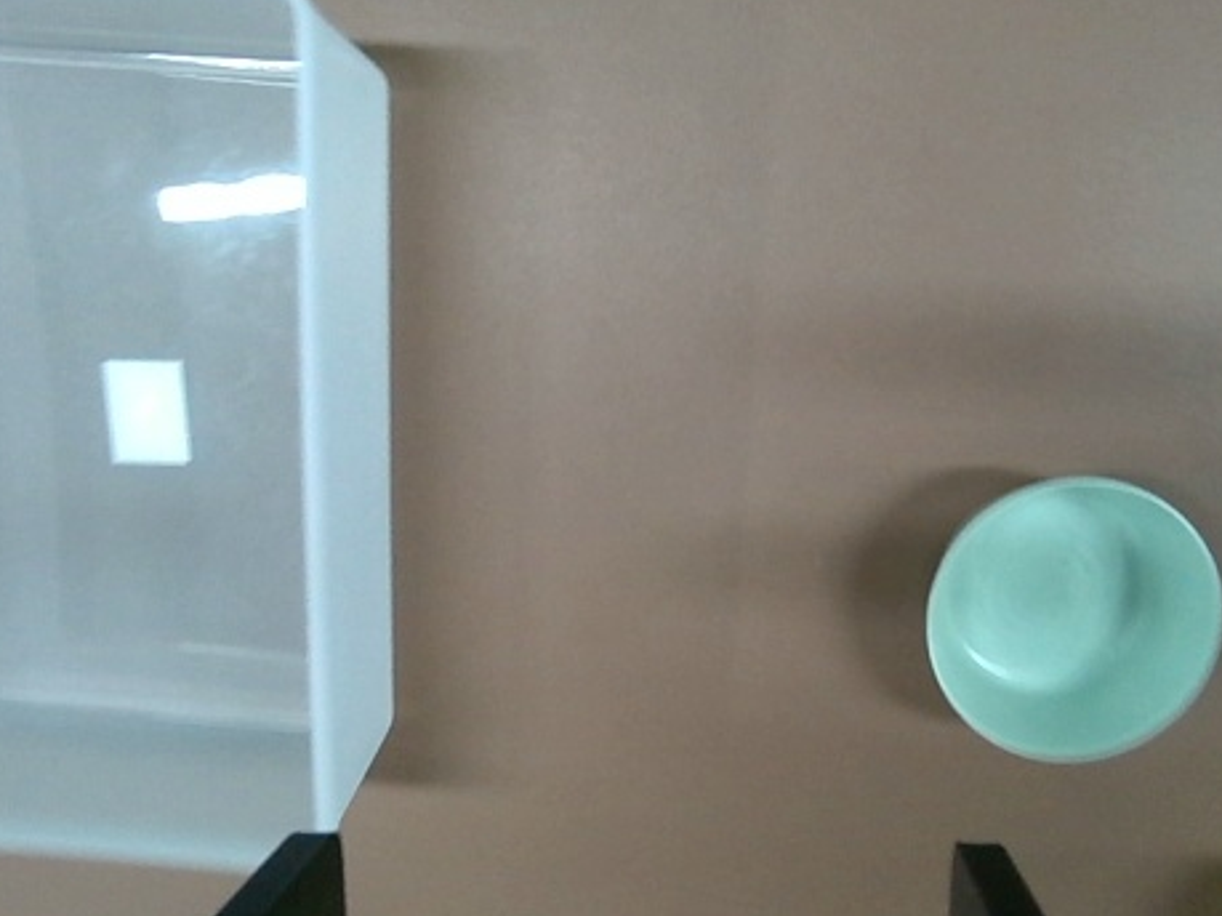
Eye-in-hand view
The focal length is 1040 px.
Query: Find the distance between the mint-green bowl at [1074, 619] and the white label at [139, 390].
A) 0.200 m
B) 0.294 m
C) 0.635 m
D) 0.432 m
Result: D)
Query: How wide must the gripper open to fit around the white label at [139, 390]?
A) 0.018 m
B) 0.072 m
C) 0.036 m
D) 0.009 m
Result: C)
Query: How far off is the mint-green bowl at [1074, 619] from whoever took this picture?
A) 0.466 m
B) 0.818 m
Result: A)
